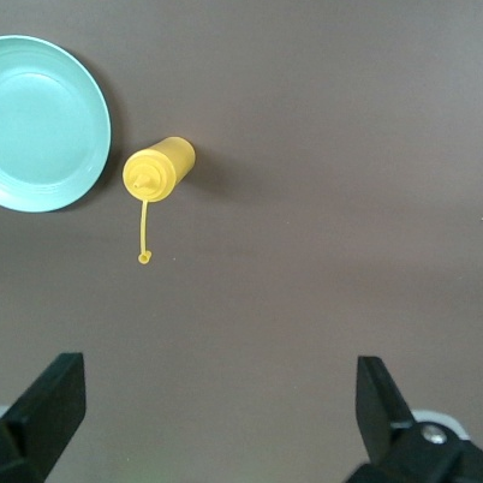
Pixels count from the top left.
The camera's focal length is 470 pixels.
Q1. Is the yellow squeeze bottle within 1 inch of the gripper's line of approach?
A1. No

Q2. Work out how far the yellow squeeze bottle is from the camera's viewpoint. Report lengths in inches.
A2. 15.9

